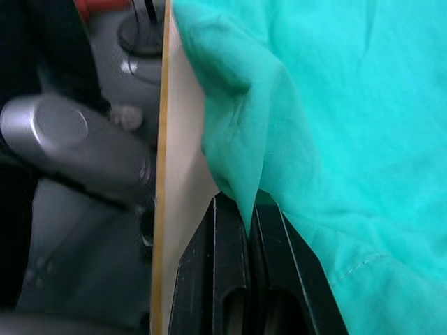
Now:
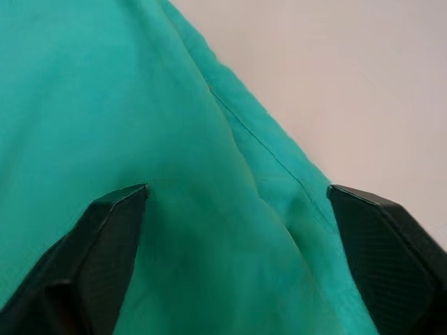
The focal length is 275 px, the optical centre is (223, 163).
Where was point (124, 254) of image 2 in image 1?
on the gripper
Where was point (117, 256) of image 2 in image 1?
on the gripper
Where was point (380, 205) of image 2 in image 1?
on the gripper
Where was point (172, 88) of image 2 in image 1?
out of view
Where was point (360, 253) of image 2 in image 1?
on the gripper
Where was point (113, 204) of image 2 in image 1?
on the gripper
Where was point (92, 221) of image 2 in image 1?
on the gripper
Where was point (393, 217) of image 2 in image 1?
on the gripper
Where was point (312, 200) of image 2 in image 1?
out of view
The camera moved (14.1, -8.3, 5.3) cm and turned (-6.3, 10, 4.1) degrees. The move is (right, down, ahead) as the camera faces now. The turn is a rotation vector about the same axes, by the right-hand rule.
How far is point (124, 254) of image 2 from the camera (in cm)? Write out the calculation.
In image 1: it moves with the camera, so can't triangulate
Depth by eye: about 7.6 cm
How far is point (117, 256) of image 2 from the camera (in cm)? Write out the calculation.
In image 1: it moves with the camera, so can't triangulate
Depth by eye: about 7.2 cm
